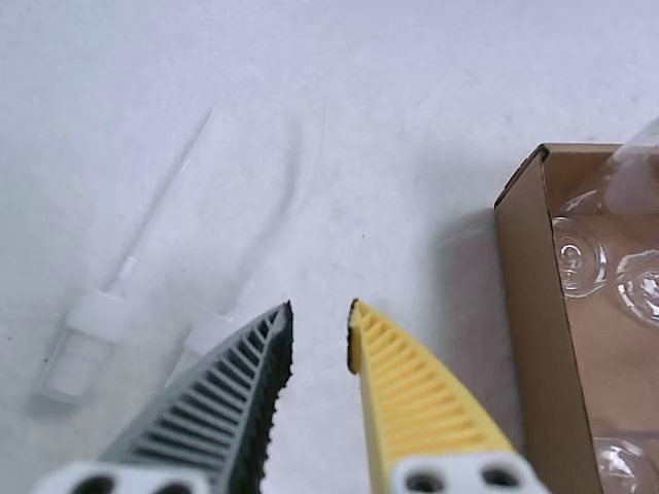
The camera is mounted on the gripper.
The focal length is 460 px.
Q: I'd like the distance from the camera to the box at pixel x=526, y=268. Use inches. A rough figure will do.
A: About 8 inches.
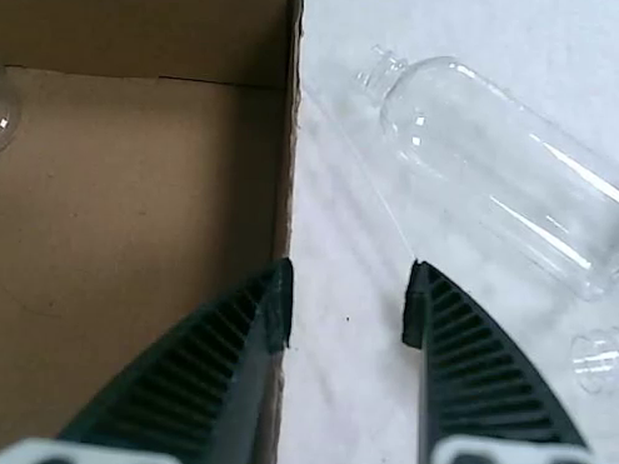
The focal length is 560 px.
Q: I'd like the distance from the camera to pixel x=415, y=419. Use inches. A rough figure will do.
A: About 7 inches.
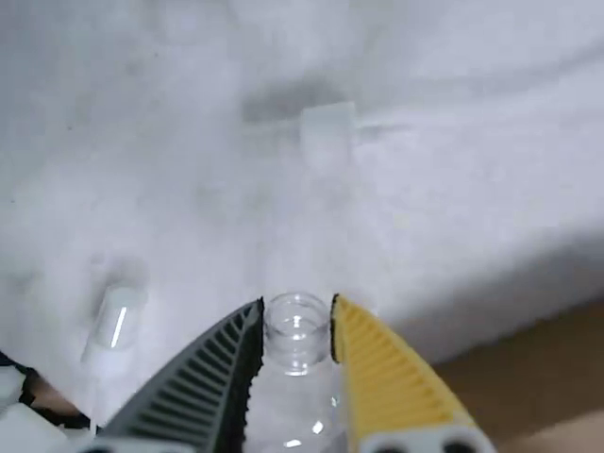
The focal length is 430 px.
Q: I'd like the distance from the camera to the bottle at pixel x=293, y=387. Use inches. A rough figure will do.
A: About 9 inches.
